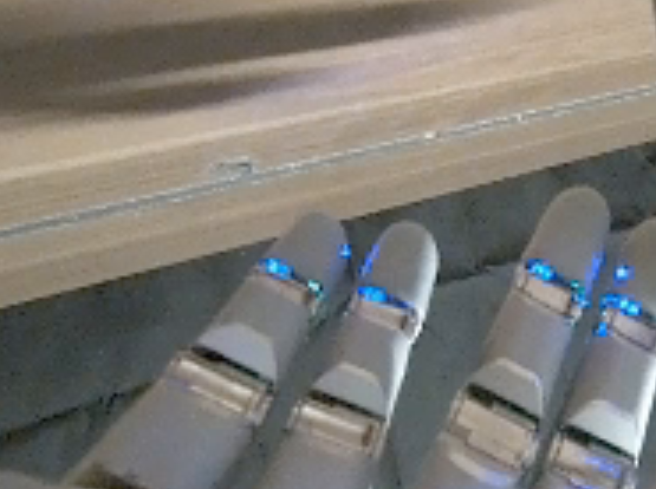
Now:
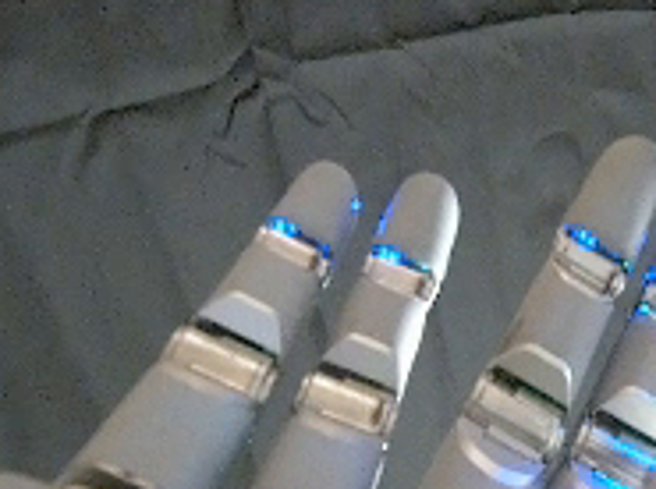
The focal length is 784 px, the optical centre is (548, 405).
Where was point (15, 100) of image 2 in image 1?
[157, 356]
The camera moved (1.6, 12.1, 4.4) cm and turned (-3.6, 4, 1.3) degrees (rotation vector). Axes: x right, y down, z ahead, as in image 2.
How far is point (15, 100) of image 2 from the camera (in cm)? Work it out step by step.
Match in image 1: (157, 356)
Lens distortion: small, but non-square pixels can throw off triangulation
Estimated depth ≈ 50.8 cm
